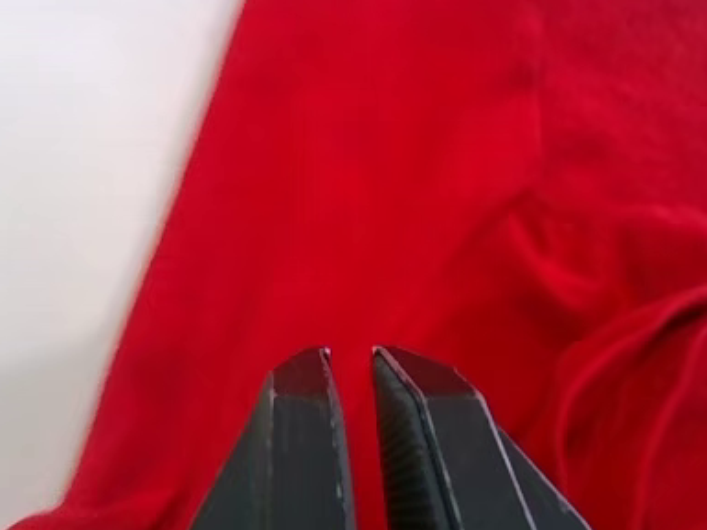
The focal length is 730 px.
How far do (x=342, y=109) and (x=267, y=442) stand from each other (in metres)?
0.09

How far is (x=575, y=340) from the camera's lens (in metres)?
0.13

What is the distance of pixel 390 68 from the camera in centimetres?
15.7

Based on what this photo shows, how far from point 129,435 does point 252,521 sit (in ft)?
0.17

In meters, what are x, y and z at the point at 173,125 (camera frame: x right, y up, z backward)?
(-0.037, 0.029, -0.148)

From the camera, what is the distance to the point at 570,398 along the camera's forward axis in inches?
4.58

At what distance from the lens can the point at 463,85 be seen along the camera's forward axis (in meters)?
0.16

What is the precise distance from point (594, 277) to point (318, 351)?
0.221 feet

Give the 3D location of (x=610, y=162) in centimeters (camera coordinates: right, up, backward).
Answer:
(5.2, 2.1, -15.4)

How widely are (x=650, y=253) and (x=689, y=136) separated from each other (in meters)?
0.04

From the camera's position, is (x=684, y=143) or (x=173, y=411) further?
(x=684, y=143)

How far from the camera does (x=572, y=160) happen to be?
0.497 feet

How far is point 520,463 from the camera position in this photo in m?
0.07

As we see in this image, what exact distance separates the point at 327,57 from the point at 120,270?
63 mm

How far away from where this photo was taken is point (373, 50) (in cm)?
15.8

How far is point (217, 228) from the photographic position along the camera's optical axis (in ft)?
0.43

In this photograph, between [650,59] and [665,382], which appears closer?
[665,382]

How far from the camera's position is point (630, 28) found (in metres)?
0.17

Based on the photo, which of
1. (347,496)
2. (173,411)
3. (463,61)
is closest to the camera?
(347,496)

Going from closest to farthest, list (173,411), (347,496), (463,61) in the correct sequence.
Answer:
(347,496) → (173,411) → (463,61)

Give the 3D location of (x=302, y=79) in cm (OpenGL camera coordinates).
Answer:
(-1.1, 3.8, -15.0)

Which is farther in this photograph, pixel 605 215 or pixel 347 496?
pixel 605 215
